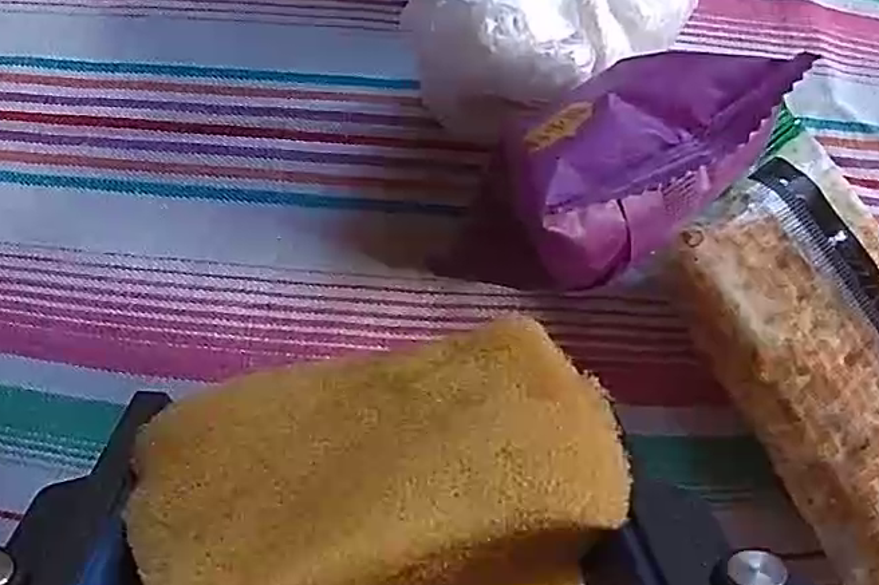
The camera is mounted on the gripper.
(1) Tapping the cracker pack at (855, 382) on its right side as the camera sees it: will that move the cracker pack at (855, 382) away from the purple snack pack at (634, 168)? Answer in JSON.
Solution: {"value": "no"}
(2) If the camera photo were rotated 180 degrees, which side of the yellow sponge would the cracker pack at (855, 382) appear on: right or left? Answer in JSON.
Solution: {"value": "left"}
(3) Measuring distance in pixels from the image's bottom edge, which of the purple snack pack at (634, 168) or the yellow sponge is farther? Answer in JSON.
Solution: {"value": "the purple snack pack"}
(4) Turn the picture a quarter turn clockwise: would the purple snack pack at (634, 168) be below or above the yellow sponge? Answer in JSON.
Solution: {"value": "below"}
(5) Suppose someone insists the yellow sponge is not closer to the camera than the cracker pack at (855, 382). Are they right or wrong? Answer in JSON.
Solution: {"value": "wrong"}
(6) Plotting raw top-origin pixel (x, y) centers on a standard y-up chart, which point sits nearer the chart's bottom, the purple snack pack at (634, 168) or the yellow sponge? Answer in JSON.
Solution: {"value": "the purple snack pack"}
